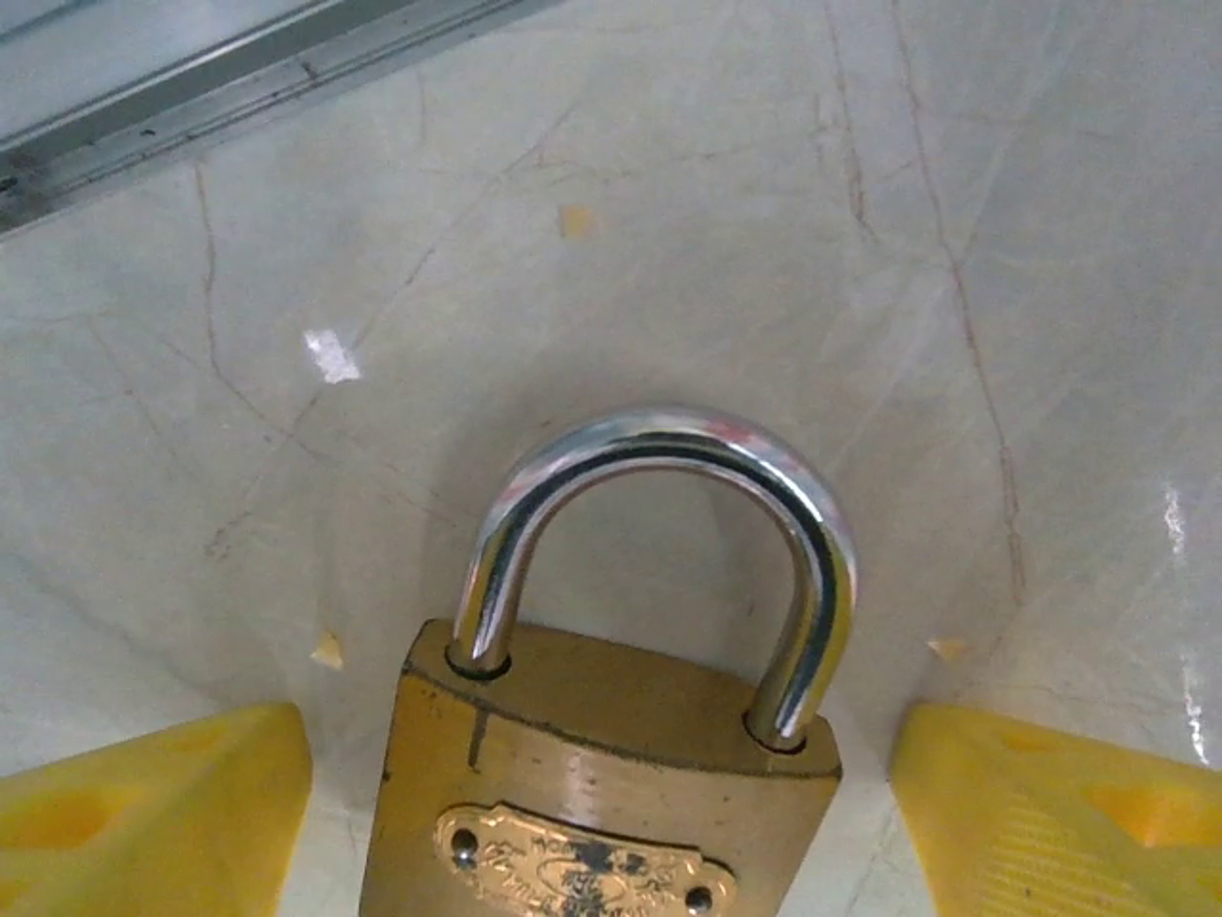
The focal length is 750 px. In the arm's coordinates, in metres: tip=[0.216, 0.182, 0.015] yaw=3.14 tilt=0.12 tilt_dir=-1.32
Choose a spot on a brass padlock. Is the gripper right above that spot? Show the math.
Brass padlock: at (592, 778)
Going straight down, the gripper lands at: (606, 744)
Gap right in the image ≈ -0.001 m
Gap up in the image ≈ 0.009 m (measured in the arm's xy plane; from this camera angle, the point appears below the landing spot)
Image right, in the arm's axes = (cos(yaw), sin(yaw)) = (cos(3.14), sin(3.14)) = (-1.000, 0.002)
Image up, in the arm's axes = (-sin(yaw), cos(yaw)) = (-0.002, -1.000)
Move = gap right · image right + gap up · image up = -0.001 · (-1.000, 0.002) + 0.009 · (-0.002, -1.000) = (0.001, -0.009) m
Target = tip + move = (0.216, 0.182) + (0.001, -0.009) = (0.217, 0.173) m
Distance to move = √(0.001² + (-0.009)²) = 0.009 m
Lined up (within 0.02 m)? 0.009 < 0.02, so yes
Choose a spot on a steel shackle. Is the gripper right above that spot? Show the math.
Steel shackle: at (711, 444)
Going straight down, the gripper lands at: (606, 744)
Gap right in the image ≈ 0.010 m
Gap up in the image ≈ 0.042 m
Image right, in the arm's axes = (cos(yaw), sin(yaw)) = (cos(3.14), sin(3.14)) = (-1.000, 0.002)
Image up, in the arm's axes = (-sin(yaw), cos(yaw)) = (-0.002, -1.000)
Move = gap right · image right + gap up · image up = 0.010 · (-1.000, 0.002) + 0.042 · (-0.002, -1.000) = (-0.010, -0.042) m
Target = tip + move = (0.216, 0.182) + (-0.010, -0.042) = (0.206, 0.140) m
Distance to move = √((-0.010)² + (-0.042)²) = 0.043 m
Lined up (within 0.02 m)? 0.043 ≥ 0.02, so no
